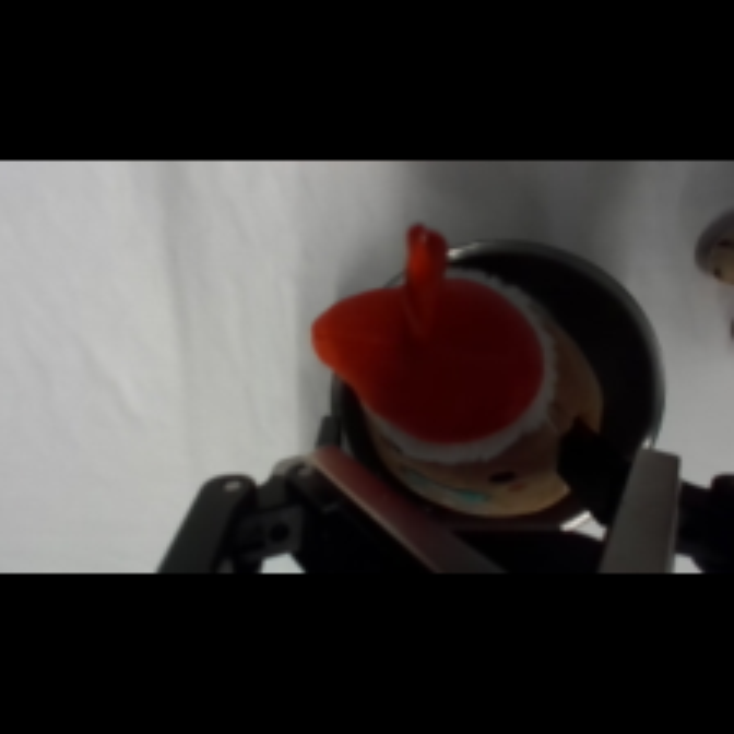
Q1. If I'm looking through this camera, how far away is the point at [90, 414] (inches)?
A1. approx. 9.4 inches

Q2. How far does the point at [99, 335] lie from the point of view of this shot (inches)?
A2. approx. 8.8 inches

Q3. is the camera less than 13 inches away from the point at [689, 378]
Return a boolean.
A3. true

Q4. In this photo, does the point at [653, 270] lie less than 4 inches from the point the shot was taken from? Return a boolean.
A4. false

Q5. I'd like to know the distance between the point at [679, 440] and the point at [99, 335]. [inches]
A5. approx. 12.7 inches

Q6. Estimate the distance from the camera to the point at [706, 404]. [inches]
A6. approx. 8.0 inches

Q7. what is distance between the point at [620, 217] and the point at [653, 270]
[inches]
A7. approx. 1.2 inches

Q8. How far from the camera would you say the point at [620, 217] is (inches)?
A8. approx. 7.2 inches

